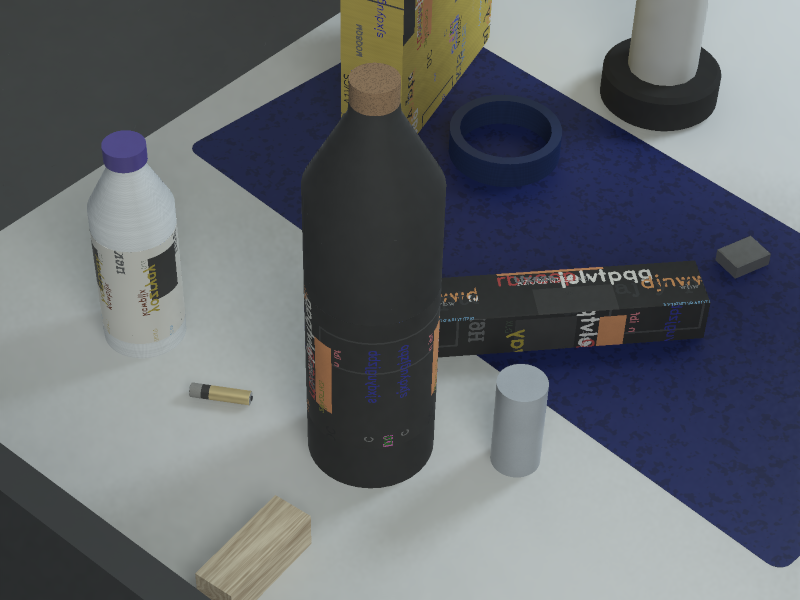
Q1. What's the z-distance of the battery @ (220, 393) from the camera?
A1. 1.21 meters

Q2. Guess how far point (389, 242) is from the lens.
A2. 1.01 meters

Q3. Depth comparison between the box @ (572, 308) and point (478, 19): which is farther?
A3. Point (478, 19)

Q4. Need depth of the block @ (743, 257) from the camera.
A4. 1.32 meters

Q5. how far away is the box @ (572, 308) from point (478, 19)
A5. 0.37 meters

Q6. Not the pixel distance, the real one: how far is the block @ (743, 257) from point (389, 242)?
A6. 0.41 meters

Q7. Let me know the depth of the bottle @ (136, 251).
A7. 1.17 meters

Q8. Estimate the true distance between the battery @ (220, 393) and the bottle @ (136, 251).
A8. 0.12 meters

